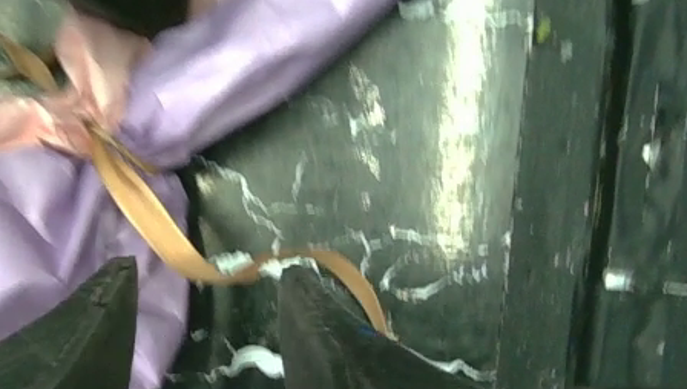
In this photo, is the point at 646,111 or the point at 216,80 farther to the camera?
the point at 646,111

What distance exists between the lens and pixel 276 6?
0.183 metres

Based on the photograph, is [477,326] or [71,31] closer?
[71,31]

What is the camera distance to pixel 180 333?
0.658 ft

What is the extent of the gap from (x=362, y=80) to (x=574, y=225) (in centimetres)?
8.7

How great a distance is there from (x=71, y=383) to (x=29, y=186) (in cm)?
10.3

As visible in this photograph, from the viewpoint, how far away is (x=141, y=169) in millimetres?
190

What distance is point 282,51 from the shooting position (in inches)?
7.20

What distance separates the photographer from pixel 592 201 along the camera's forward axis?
0.243 meters

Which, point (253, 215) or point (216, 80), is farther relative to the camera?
point (253, 215)

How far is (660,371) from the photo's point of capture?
0.241 m

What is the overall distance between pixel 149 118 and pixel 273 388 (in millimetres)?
107

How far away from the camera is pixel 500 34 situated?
9.44 inches

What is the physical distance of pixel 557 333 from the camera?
241 mm

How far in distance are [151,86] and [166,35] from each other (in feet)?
0.063

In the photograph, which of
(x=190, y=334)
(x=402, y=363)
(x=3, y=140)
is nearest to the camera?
(x=402, y=363)

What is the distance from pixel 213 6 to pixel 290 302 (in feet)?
0.379

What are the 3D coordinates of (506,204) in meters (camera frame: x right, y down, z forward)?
(0.053, 0.003, 0.238)

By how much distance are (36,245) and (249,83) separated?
72 mm

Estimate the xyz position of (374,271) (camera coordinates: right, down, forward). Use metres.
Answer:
(0.010, 0.027, 0.234)

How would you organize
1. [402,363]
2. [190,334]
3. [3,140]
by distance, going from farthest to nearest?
[190,334], [3,140], [402,363]

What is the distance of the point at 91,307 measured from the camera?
0.105 metres

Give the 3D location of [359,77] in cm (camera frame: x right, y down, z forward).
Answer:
(0.5, -4.1, 23.6)
